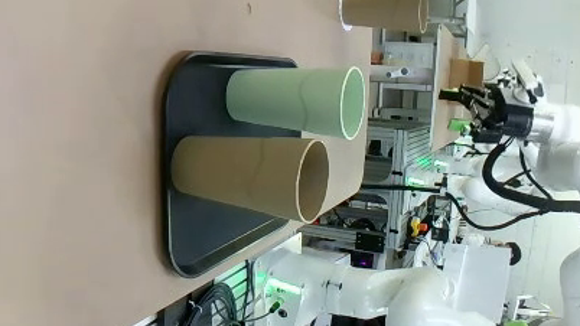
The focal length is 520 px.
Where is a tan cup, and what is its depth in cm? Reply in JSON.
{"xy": [269, 176], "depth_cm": 50.1}
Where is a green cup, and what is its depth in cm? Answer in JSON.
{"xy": [321, 101], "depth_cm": 58.1}
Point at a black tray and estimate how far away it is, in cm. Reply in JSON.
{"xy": [205, 231], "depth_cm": 64.0}
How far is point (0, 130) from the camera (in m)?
0.35
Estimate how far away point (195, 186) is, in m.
0.55
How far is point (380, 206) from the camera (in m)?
2.76
